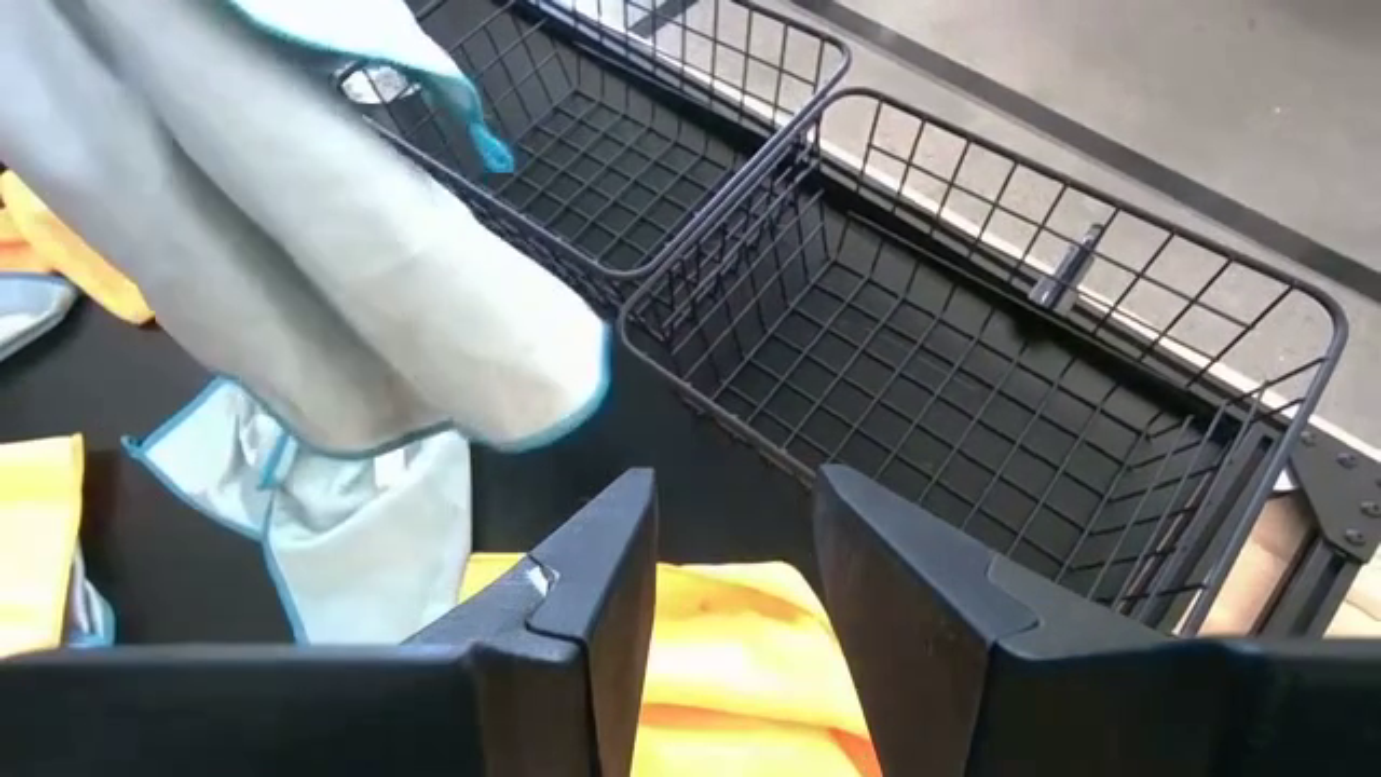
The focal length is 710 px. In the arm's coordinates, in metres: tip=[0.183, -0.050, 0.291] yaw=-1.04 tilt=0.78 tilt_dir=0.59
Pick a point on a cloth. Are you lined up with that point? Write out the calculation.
Cloth: at (749, 700)
Going straight down, the gripper lands at: (740, 641)
Gap right in the picture ≈ 0.004 m
Gap up in the picture ≈ -0.028 m
Picture right, in the arm's axes = (cos(yaw), sin(yaw)) = (cos(-1.04), sin(-1.04)) = (0.506, -0.862)
Picture up, in the arm's axes = (-sin(yaw), cos(yaw)) = (0.862, 0.506)
Move = gap right · picture right + gap up · picture up = 0.004 · (0.506, -0.862) + (-0.028) · (0.862, 0.506) = (-0.022, -0.018) m
New position = tip + move = (0.183, -0.050) + (-0.022, -0.018) = (0.161, -0.068) m
Length of the move = √((-0.022)² + (-0.018)²) = 0.028 m
Lined up (within 0.02 m)? 0.028 ≥ 0.02, so no
